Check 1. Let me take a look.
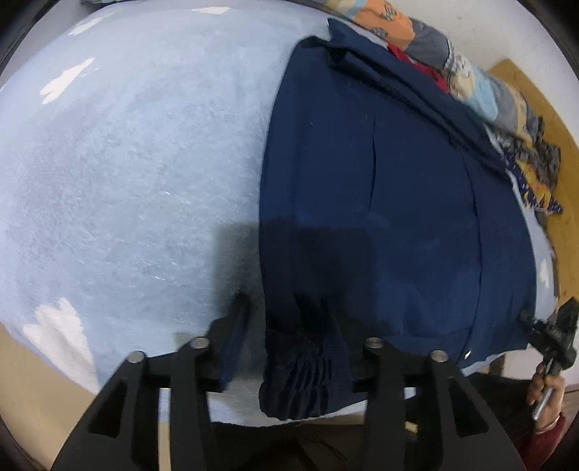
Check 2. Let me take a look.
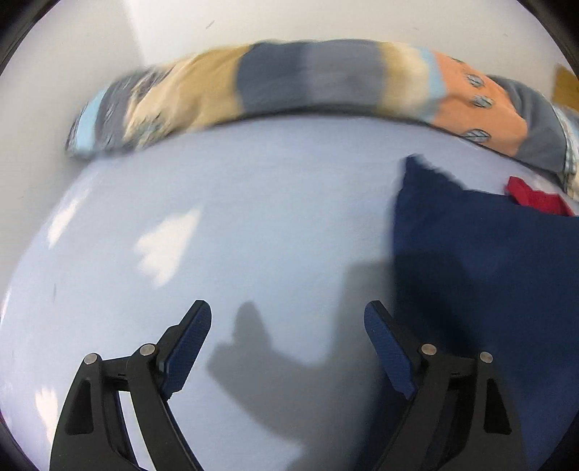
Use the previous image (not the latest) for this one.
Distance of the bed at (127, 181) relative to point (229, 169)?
2.5 in
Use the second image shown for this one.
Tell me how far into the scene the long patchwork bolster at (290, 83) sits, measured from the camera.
10.5 in
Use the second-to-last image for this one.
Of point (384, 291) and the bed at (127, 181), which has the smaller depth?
the bed at (127, 181)
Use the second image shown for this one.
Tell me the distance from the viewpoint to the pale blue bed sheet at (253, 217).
7.7 in
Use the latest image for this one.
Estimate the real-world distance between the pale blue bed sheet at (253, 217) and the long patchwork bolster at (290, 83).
8.8 in
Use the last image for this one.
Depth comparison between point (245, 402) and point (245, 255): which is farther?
point (245, 255)
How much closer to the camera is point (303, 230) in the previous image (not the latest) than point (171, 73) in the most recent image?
7.0 in
